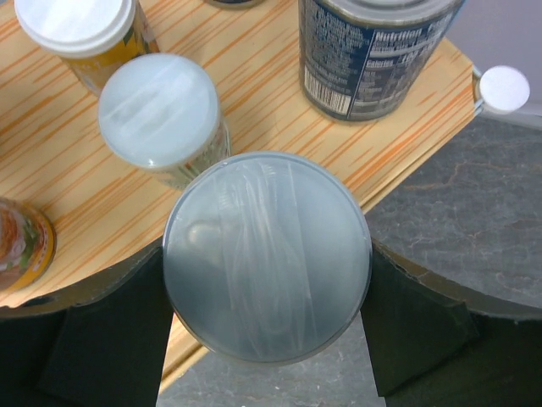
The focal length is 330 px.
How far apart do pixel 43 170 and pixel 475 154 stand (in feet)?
2.032

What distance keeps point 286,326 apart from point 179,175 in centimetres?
11.5

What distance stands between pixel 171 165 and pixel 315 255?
4.03 inches

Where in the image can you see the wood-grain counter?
(255,103)

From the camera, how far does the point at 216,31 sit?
0.267 m

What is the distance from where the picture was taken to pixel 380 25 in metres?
0.143

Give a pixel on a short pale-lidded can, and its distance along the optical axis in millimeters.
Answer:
(268, 255), 118 millimeters

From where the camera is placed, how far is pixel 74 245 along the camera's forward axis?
0.769ft

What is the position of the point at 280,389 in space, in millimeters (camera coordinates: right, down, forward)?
(14, 269, 479)

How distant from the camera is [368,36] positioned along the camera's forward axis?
5.93 inches

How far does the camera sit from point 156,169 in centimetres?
18.1

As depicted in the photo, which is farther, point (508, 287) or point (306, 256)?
point (508, 287)

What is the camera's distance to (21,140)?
9.76 inches

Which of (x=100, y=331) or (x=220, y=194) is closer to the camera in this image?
(x=100, y=331)

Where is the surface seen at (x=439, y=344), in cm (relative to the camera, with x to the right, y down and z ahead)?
(3.7, 3.1, 7.2)

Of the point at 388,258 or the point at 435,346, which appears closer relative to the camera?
the point at 435,346

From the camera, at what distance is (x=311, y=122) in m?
0.250

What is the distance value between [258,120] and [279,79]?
0.038m

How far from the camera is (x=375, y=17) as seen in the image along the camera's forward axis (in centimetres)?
14.3
